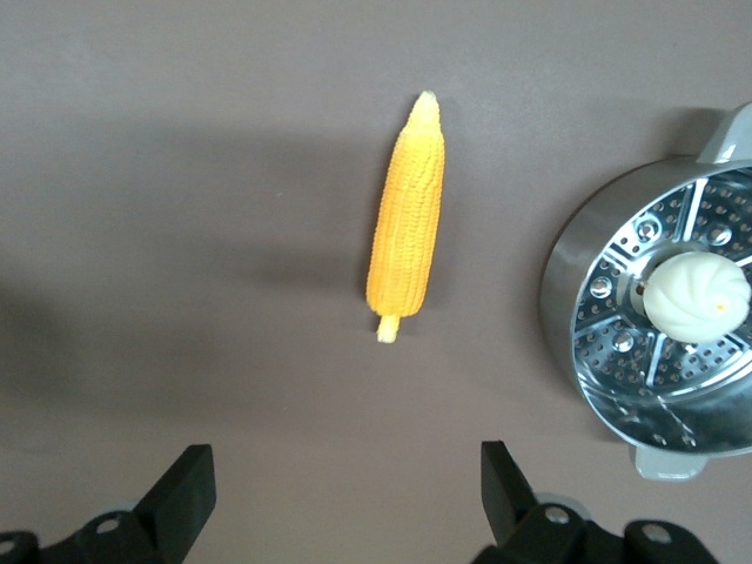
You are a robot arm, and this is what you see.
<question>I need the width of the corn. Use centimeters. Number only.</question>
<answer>4.5</answer>
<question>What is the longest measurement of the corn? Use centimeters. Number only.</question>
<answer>20.7</answer>
